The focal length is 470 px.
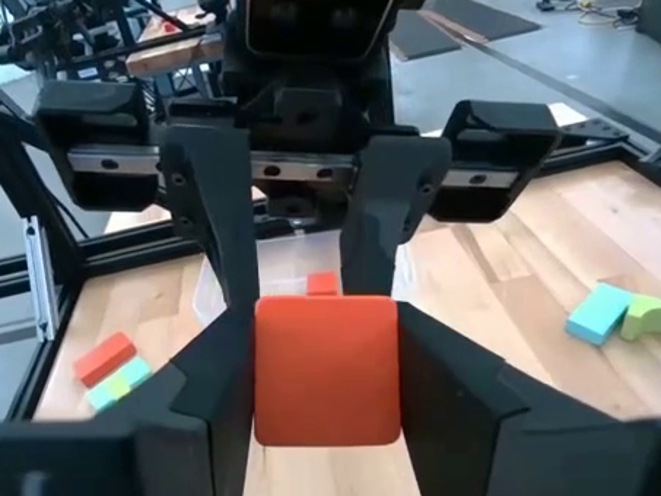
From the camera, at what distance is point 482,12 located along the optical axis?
14.175 ft

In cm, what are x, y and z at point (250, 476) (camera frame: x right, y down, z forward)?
(-6.4, 17.9, 36.3)

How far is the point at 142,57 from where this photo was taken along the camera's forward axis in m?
1.603

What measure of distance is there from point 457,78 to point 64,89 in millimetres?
3365

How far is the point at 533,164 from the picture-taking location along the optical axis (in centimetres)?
19.4

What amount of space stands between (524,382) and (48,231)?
2.014 feet

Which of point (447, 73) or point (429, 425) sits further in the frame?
point (447, 73)

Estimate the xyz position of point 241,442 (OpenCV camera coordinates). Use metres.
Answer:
(-0.017, 0.036, 0.085)

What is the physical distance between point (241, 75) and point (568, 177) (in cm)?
56.6

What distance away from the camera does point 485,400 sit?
0.219 feet

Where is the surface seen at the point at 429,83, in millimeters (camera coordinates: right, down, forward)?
(649, -1095, 3206)

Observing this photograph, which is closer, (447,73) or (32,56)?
(32,56)

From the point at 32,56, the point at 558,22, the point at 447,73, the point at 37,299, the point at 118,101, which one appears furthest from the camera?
the point at 558,22

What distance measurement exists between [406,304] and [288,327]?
2.8 cm

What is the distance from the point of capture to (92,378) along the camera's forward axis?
1.471 ft

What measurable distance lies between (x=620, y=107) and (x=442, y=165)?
2.897 meters

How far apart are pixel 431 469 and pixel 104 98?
5.82 inches

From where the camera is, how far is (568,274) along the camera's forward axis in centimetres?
49.1

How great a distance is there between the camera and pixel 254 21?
158 millimetres

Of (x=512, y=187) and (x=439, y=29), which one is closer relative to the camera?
(x=512, y=187)

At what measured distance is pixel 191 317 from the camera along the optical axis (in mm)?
516

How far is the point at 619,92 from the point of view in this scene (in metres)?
2.715

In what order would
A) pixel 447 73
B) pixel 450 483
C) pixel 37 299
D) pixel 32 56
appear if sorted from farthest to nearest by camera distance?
pixel 447 73, pixel 32 56, pixel 37 299, pixel 450 483
